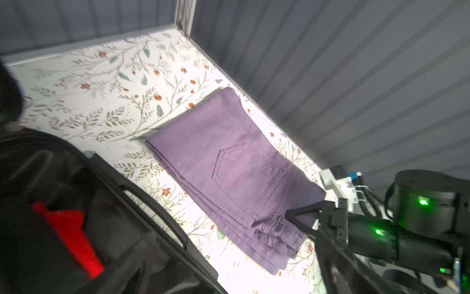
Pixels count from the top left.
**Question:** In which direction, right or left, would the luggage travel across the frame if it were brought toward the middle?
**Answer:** right

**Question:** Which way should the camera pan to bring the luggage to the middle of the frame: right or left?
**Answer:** left

